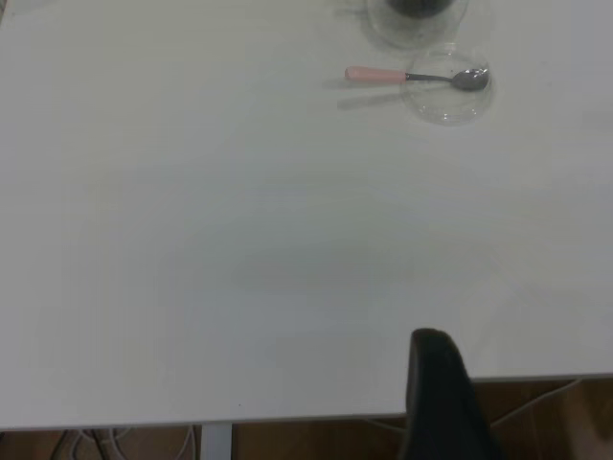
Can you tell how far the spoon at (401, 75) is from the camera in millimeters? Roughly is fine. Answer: Roughly 578 millimetres.
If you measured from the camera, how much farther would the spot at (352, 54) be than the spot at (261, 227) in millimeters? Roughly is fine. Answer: Roughly 80 millimetres.
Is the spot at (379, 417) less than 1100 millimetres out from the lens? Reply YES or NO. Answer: YES.
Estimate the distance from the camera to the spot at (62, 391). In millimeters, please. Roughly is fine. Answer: Roughly 456 millimetres.
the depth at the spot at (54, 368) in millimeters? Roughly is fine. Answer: Roughly 464 millimetres.
